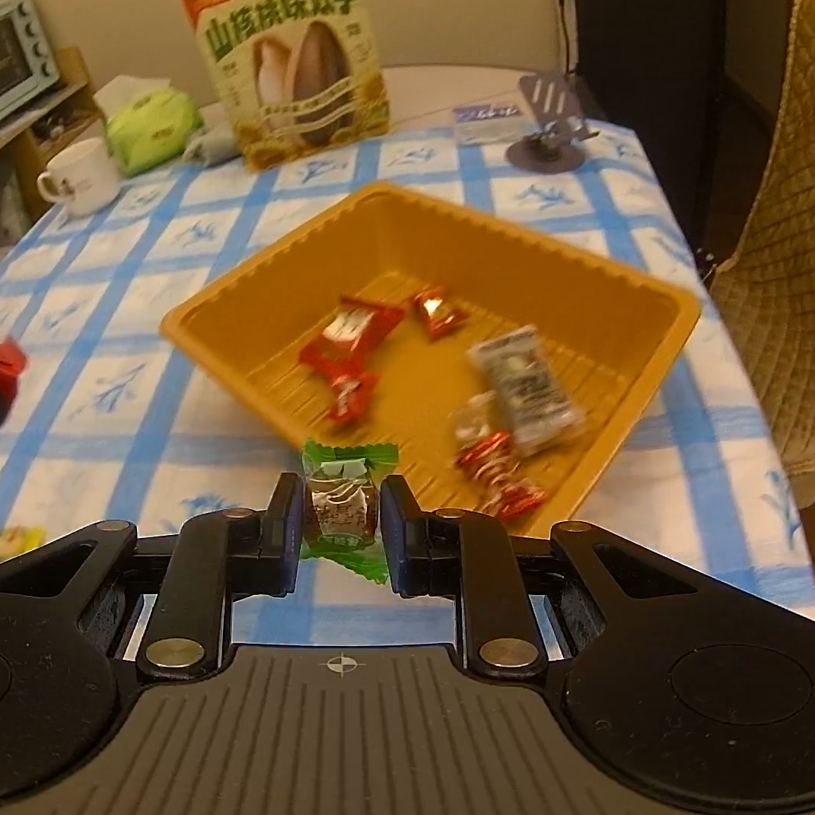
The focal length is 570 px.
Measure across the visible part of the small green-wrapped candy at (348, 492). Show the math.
True size ~ 3.0 cm
Endpoints: (345, 568), (350, 447)
Size in pixels = sqrt((350 - 345)**2 + (568 - 447)**2) = 121 px
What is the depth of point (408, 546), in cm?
9.3
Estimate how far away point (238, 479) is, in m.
0.342
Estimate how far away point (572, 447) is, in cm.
30.6
